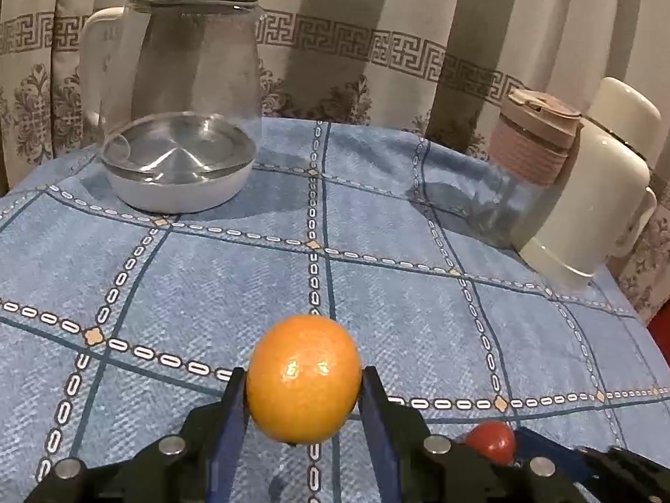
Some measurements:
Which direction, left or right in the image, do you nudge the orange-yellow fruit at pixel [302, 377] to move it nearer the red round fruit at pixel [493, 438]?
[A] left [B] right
B
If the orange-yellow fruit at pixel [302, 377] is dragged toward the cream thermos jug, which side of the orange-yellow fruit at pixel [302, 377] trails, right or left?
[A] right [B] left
B
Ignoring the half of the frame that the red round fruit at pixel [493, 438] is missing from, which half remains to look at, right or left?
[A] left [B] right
B
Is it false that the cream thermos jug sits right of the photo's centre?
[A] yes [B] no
B
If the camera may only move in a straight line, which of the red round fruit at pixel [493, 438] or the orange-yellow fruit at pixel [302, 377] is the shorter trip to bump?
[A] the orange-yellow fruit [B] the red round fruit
A
